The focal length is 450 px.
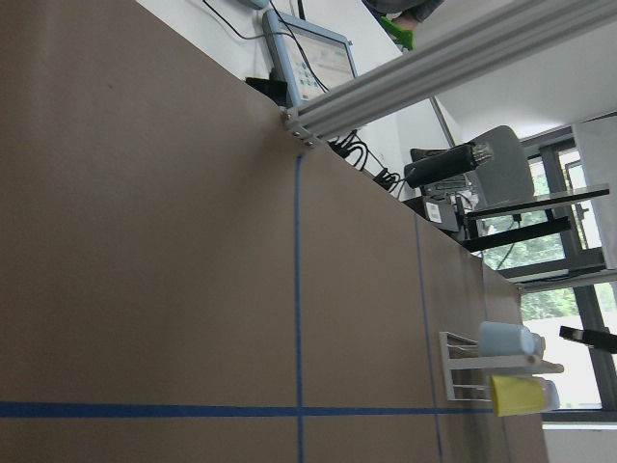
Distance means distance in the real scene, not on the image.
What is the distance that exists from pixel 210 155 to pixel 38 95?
0.601 ft

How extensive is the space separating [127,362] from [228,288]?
0.135 meters

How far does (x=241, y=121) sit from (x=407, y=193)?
0.764m

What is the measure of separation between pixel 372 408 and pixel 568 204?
0.738m

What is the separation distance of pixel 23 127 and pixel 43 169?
0.035 meters

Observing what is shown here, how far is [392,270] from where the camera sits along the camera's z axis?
0.818 meters

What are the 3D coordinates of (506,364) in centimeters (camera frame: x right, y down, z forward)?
(36.4, 24.0, 82.6)

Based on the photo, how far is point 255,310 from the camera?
514 millimetres

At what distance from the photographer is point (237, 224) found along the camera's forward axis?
0.521 metres

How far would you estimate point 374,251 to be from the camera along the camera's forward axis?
77.9cm

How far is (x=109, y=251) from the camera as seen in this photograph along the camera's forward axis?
38.7cm

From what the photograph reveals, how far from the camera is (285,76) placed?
0.825 meters

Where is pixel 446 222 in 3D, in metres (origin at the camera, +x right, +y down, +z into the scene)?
(0.382, -0.033, 1.242)

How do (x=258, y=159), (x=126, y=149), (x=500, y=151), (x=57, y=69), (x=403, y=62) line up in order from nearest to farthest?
(x=57, y=69)
(x=126, y=149)
(x=403, y=62)
(x=258, y=159)
(x=500, y=151)

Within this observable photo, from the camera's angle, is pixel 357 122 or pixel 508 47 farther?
pixel 357 122

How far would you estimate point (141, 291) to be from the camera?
403 mm

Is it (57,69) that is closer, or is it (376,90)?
(57,69)

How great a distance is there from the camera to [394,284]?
0.812m

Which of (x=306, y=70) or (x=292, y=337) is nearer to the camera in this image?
(x=292, y=337)

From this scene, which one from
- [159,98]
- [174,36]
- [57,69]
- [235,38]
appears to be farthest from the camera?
[235,38]

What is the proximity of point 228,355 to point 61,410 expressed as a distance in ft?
0.558

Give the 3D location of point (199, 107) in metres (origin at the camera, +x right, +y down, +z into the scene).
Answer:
(-0.126, -0.145, 0.513)

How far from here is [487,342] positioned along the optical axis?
2.852 feet
